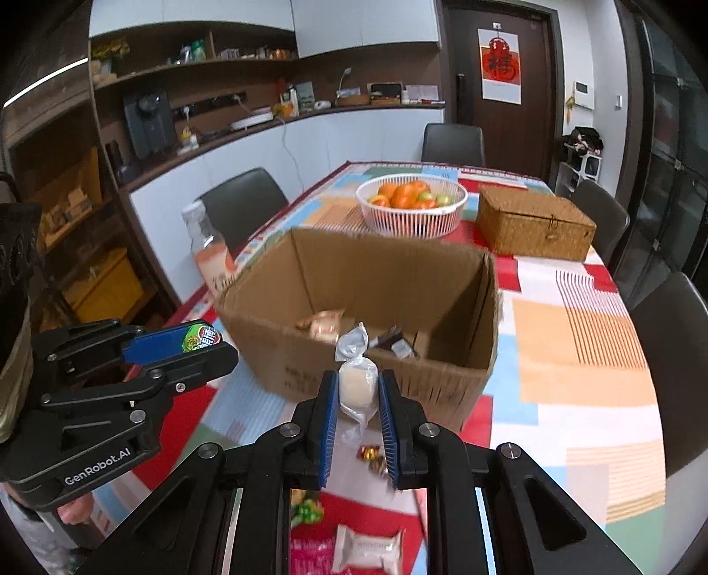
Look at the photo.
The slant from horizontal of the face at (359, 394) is 48 deg.
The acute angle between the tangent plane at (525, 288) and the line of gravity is 90 deg.
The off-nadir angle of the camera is 51 deg.
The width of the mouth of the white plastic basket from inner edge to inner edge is 256 millimeters.
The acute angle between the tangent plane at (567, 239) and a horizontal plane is 87 deg.
